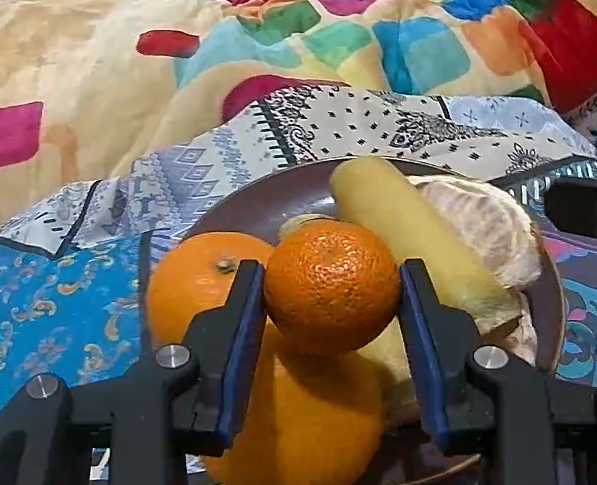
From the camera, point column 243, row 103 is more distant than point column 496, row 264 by 9 inches.
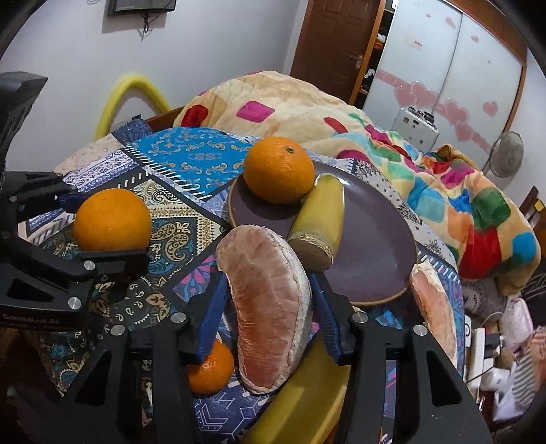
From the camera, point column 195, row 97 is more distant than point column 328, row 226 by 18 inches.
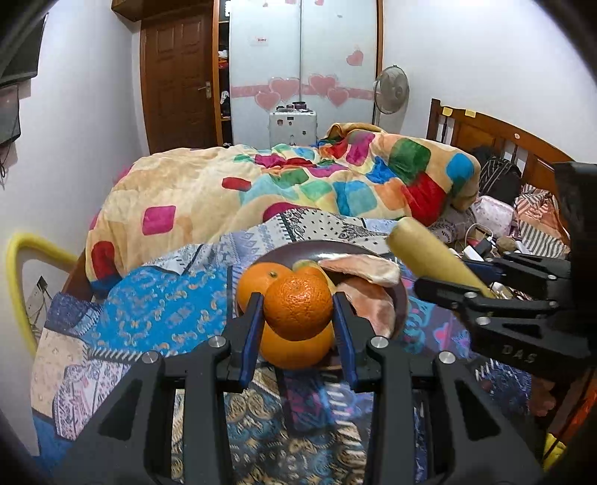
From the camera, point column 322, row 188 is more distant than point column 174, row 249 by 6 inches.
